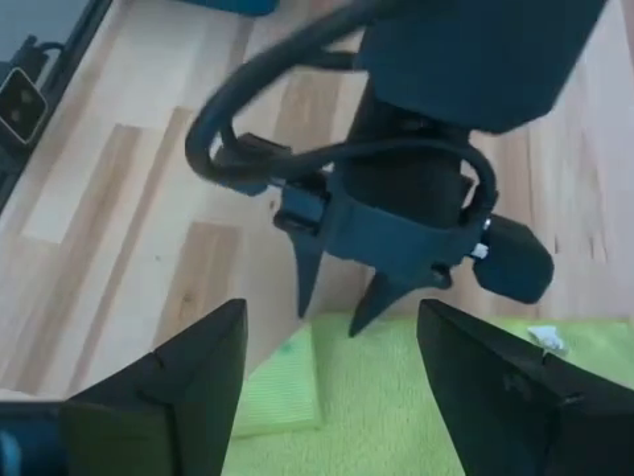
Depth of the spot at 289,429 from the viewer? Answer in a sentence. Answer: The spot at 289,429 is at a depth of 26.3 cm.
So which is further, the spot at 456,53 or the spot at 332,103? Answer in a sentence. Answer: Between the spot at 456,53 and the spot at 332,103, the greater distance from the camera belongs to the spot at 332,103.
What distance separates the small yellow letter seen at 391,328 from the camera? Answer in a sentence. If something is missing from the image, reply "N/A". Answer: N/A
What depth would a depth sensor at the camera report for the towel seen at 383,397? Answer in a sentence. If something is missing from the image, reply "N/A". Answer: Measured from the camera, the towel seen at 383,397 is 27.5 cm away.
